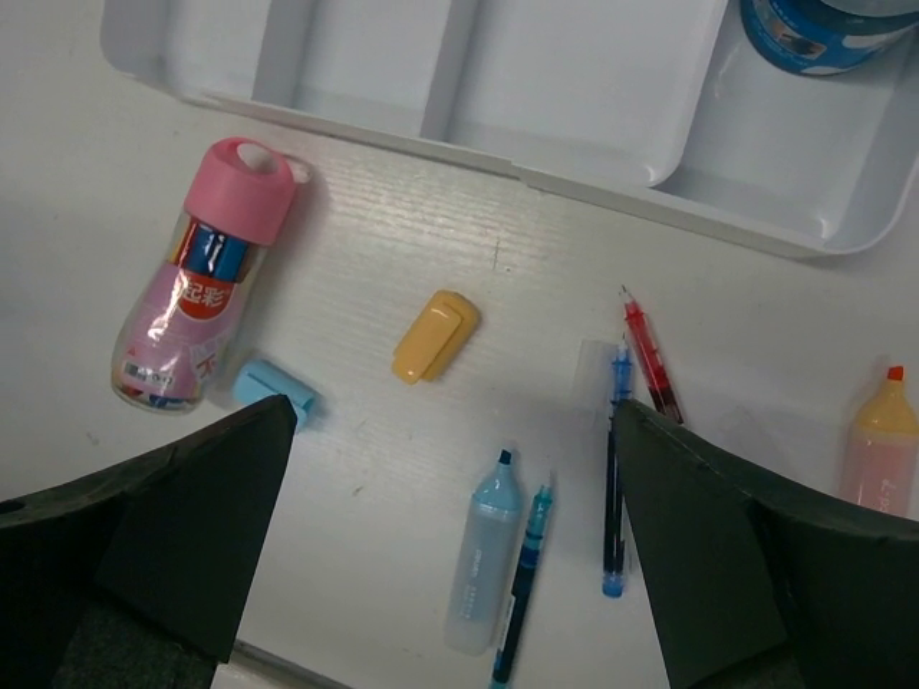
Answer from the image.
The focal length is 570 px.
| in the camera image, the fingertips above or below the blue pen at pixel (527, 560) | above |
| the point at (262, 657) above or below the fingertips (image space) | below |
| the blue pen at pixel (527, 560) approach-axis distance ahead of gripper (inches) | 0.4 |
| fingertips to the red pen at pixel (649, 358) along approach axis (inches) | 2.8 |
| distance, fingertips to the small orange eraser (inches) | 4.3 |
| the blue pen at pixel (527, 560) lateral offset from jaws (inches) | right 1.3 |
